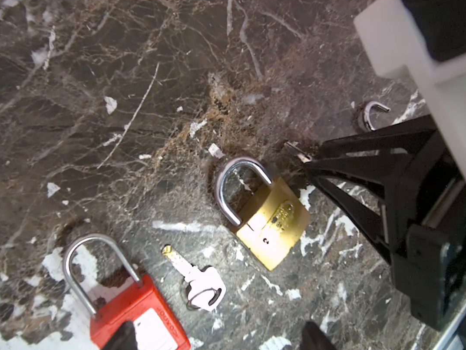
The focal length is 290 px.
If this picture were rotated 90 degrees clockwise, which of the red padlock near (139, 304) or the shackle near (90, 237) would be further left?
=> the red padlock
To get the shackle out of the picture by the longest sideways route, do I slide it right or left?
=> right
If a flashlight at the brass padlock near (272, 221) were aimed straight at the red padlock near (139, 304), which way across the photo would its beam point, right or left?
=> left
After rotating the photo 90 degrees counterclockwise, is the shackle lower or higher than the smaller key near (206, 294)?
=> lower
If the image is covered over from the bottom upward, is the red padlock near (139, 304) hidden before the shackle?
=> yes
